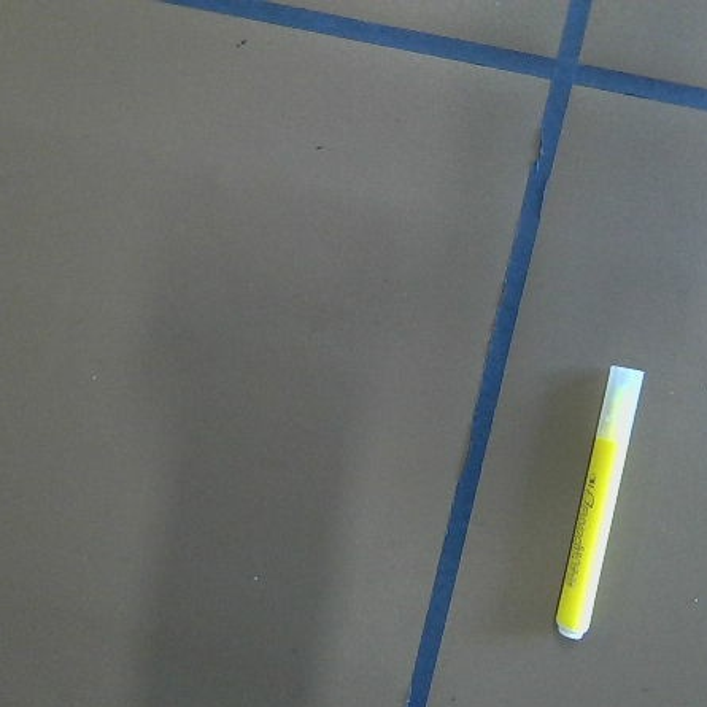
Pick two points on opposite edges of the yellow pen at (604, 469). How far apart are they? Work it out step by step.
Actual size: about 13.1 cm
Opposite edges: (568, 637), (626, 369)
Size in the image = sqrt((626 - 568)^2 + (637 - 369)^2) = 274 px
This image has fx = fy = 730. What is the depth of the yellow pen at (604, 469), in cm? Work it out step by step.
Depth = focal length * actual size / size in the image = 730 * 13.1 / 274 = 34.9 cm
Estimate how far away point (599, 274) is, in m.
0.36
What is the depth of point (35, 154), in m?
0.37
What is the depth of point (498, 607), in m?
0.36
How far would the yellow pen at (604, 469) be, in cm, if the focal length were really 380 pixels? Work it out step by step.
Depth = focal length * actual size / size in the image = 380 * 13.1 / 274 = 18.2 cm
